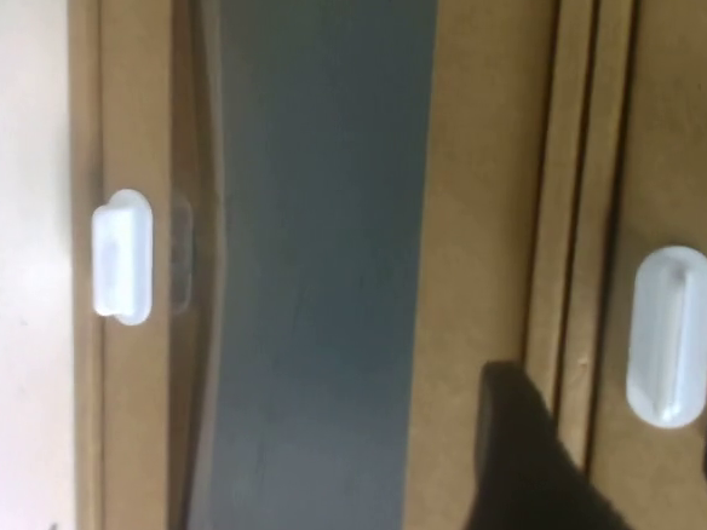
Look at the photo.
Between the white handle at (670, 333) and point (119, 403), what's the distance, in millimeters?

About 161 mm.

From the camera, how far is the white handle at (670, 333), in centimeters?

About 15.2 cm.

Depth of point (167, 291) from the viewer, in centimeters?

Depth: 21.5 cm.

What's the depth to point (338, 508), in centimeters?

I'd estimate 20.1 cm.

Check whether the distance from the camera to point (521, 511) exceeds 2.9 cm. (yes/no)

yes

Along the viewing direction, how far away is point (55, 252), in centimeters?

22.7 cm.

